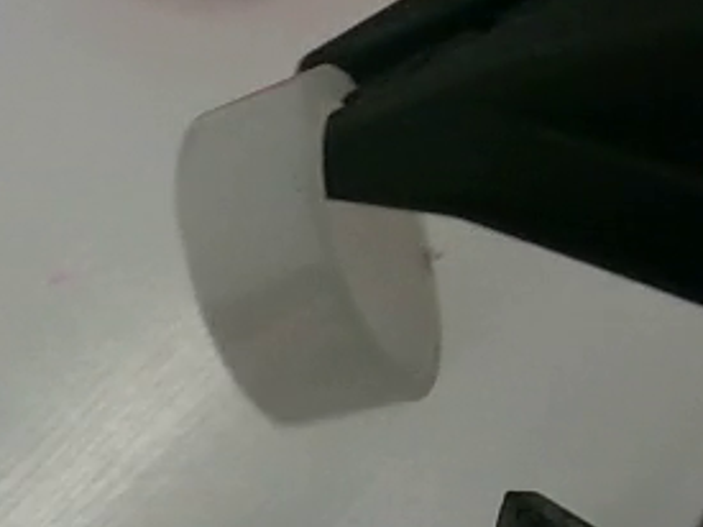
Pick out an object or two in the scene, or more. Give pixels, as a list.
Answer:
- tape ring (308,323)

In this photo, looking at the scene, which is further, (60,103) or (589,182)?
(60,103)

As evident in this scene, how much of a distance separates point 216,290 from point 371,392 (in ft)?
0.086

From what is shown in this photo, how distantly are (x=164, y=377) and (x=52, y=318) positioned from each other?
4.6cm

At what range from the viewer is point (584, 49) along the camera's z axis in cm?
12.9

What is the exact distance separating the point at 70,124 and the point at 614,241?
0.288 m

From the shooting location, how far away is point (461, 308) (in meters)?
0.435

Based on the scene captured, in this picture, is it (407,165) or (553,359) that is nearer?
(407,165)

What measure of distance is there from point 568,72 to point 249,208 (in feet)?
0.145

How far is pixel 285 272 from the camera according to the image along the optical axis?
13.1 centimetres

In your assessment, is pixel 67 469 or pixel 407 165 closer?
pixel 407 165

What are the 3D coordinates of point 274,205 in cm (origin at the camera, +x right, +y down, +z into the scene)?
(-1.0, -0.7, 13.2)

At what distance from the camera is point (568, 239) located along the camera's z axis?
159 mm

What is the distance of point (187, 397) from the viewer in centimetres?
36.4

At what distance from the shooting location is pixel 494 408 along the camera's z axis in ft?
1.372

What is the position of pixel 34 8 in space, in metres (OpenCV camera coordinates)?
(-0.130, -0.104, 0.416)

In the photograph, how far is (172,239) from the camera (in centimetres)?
39.2

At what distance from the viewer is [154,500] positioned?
0.340 m
